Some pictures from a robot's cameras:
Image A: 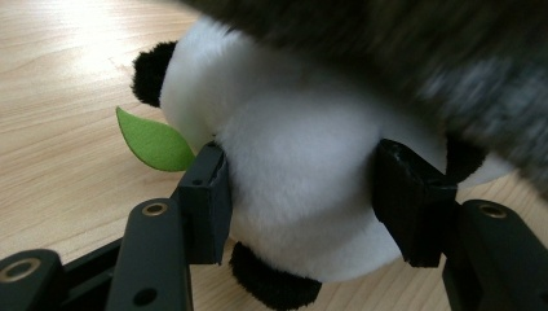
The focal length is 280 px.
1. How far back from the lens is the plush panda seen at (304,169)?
approximately 8.4 centimetres
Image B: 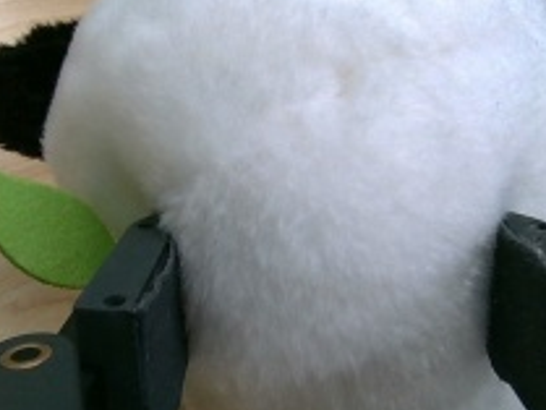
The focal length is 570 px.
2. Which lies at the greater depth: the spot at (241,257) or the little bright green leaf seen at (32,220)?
the little bright green leaf seen at (32,220)
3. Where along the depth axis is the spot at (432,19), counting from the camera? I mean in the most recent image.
approximately 9.2 centimetres
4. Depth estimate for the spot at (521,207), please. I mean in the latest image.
approximately 9.5 centimetres
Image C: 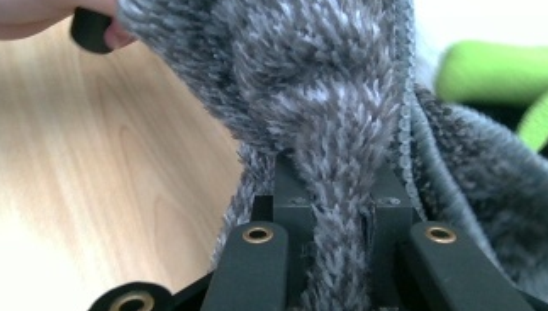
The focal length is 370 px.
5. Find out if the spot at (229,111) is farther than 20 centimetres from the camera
no
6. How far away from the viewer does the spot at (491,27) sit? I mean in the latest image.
approximately 25.8 centimetres
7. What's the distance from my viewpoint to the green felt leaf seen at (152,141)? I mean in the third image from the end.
approximately 12.1 centimetres
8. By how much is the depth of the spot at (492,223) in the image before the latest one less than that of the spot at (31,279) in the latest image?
11.0 centimetres
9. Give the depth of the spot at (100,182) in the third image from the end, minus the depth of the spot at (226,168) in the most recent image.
-6.9 centimetres
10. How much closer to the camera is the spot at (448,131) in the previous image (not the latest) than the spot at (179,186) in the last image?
13.1 centimetres
